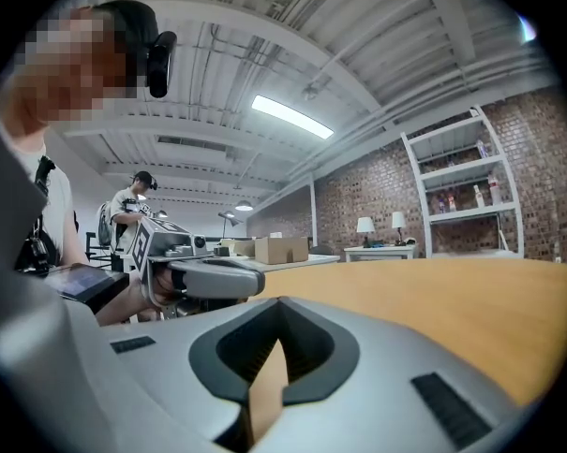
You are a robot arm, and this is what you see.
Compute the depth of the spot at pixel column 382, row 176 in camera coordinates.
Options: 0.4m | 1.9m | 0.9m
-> 1.9m
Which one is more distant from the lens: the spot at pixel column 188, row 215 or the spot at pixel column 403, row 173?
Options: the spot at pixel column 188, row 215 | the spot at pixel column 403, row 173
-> the spot at pixel column 188, row 215
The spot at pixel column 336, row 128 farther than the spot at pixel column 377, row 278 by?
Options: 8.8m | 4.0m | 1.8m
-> 1.8m
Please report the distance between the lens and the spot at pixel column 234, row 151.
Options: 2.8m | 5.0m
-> 2.8m
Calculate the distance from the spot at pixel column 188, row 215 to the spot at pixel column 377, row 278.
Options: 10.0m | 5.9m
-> 5.9m
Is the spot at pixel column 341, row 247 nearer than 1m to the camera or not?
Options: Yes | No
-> No
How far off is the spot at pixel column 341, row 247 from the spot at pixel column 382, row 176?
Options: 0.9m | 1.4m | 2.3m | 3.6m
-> 1.4m
